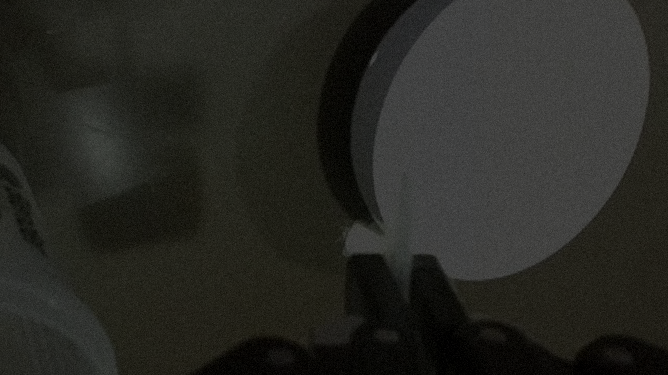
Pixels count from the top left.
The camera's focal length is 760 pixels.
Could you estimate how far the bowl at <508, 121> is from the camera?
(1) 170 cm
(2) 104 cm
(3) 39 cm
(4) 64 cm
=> 3
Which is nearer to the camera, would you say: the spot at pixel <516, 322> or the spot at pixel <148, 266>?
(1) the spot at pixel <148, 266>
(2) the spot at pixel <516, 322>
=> 1
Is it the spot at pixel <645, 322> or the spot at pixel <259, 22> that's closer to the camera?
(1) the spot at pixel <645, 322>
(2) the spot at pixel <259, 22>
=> 2
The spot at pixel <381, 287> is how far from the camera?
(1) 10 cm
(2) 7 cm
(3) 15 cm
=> 3
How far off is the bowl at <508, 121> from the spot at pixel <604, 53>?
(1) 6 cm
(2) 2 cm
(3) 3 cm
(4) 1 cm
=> 1
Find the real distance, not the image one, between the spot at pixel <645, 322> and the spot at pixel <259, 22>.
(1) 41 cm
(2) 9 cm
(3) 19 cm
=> 1
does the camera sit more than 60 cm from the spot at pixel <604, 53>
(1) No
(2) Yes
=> 1
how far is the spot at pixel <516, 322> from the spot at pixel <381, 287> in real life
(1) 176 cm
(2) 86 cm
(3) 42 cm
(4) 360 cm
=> 3
